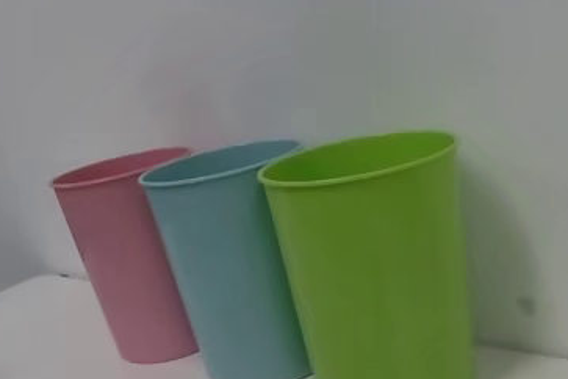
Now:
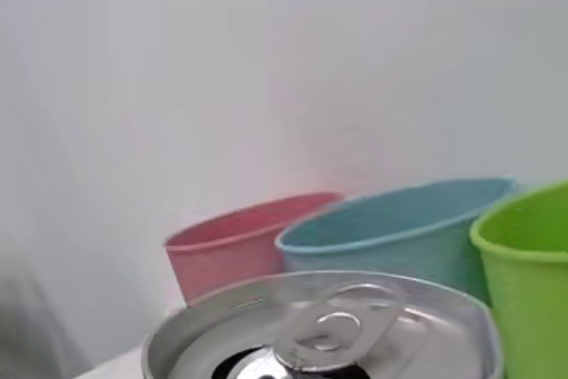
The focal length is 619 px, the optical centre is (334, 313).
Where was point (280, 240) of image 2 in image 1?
[142, 178]
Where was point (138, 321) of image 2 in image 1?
[16, 260]
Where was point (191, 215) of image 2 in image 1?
[66, 162]
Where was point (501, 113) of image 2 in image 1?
[295, 95]
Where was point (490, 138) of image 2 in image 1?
[289, 112]
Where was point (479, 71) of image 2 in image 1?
[280, 65]
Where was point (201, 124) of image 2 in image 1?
[74, 86]
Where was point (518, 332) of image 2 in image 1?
[280, 230]
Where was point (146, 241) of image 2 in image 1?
[23, 186]
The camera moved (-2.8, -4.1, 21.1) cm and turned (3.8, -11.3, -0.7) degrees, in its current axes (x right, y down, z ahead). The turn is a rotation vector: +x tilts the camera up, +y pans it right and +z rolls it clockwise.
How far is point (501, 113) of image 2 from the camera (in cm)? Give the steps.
In image 1: (295, 95)
Lens distortion: small
With the camera's turn undone = (295, 95) rotated by (-3.8, 11.3, 0.7) degrees = (420, 139)
Shift in x = 420 − 501 = -81 px
Pixels from centre = 420 − 334 = 86 px
Depth = (focal length × move right − pixels from centre × move ahead) ÷ shift = (619 × (-2.8) − 86 × 21.1) ÷ (-81) = (-1733.2 − 1814.6) ÷ (-81) = -3547.8 ÷ (-81) = 43.8 cm
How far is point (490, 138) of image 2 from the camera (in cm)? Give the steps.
In image 1: (289, 112)
Lens distortion: small
With the camera's turn undone = (289, 112) rotated by (-3.8, 11.3, 0.7) degrees = (413, 156)
Shift in x = 413 − 490 = -77 px
Pixels from centre = 413 − 334 = 79 px
Depth = (focal length × move right − pixels from centre × move ahead) ÷ shift = (619 × (-2.8) − 79 × 21.1) ÷ (-77) = (-1733.2 − 1666.9) ÷ (-77) = -3400.1 ÷ (-77) = 44.2 cm
